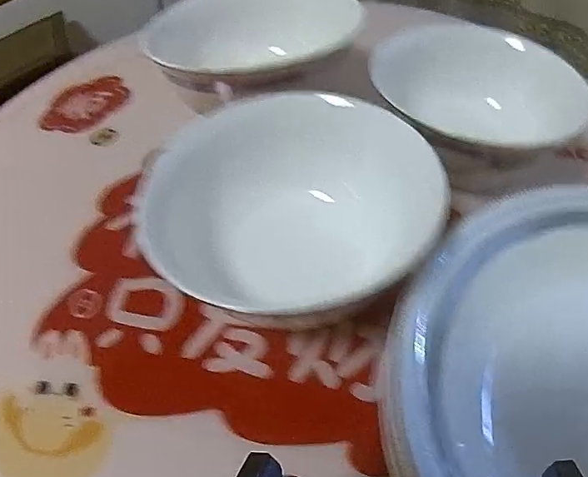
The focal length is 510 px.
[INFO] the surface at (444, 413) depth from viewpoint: 6.6 inches
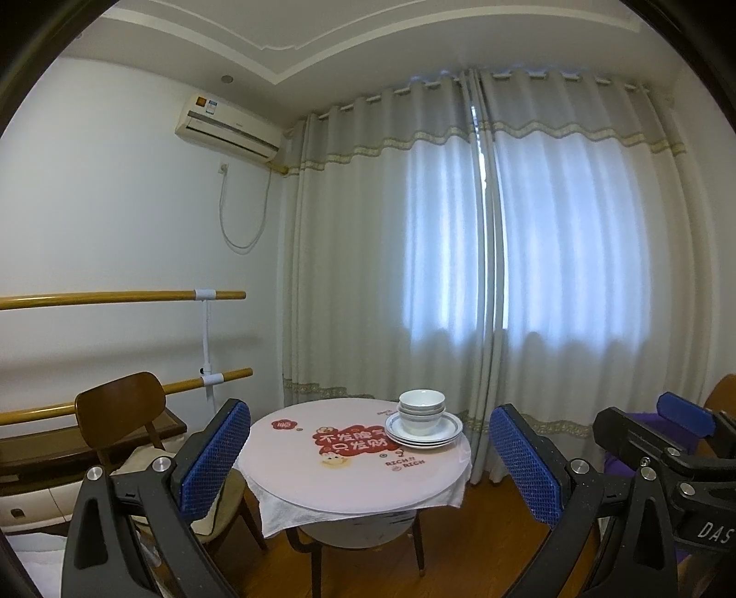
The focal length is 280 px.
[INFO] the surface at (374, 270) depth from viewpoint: 67.4 inches
